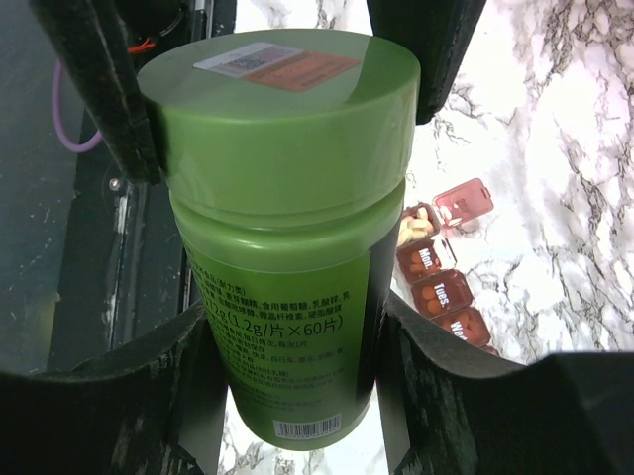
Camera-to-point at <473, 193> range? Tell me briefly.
I'd estimate 288 mm.
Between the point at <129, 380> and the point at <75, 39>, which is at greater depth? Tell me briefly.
Looks like the point at <129, 380>.
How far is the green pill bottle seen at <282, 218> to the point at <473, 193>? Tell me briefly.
Estimated: 258 mm.
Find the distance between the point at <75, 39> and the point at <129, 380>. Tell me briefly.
About 50 mm.
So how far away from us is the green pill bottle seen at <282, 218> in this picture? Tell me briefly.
Approximately 61 mm.
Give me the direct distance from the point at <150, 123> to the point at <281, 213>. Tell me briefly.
The distance is about 25 mm.
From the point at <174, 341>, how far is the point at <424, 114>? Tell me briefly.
74 mm
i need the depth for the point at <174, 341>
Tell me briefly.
Roughly 89 mm from the viewpoint.
